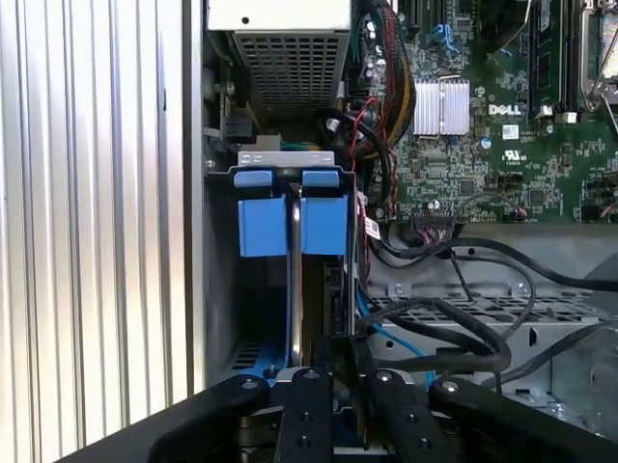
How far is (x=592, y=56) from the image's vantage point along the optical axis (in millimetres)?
307

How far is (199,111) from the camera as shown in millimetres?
162

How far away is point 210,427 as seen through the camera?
0.086 m

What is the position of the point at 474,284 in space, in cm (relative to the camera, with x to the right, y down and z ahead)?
(14.3, 4.1, 32.6)

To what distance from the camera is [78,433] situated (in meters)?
0.330

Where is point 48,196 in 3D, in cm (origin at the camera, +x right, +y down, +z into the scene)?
(-22.5, -3.5, 32.8)

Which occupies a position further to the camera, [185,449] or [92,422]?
[92,422]

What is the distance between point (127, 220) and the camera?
33.1 cm

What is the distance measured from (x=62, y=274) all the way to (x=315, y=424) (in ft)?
1.082

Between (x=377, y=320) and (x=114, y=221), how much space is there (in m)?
0.242

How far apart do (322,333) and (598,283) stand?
0.212 meters

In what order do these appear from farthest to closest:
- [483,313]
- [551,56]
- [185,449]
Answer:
[551,56] → [483,313] → [185,449]

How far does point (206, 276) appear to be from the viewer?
0.172m

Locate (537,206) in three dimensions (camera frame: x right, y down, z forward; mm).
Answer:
(191, -25, 316)

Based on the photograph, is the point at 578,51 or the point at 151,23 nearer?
the point at 578,51

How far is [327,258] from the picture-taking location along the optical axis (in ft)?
0.593

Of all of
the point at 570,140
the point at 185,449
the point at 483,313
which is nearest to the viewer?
the point at 185,449

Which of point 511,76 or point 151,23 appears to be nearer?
point 511,76

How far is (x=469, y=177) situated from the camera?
312 mm

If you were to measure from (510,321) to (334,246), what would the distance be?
141 mm

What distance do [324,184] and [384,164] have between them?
8.1 cm

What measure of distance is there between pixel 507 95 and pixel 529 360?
0.208m

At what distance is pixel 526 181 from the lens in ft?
1.029
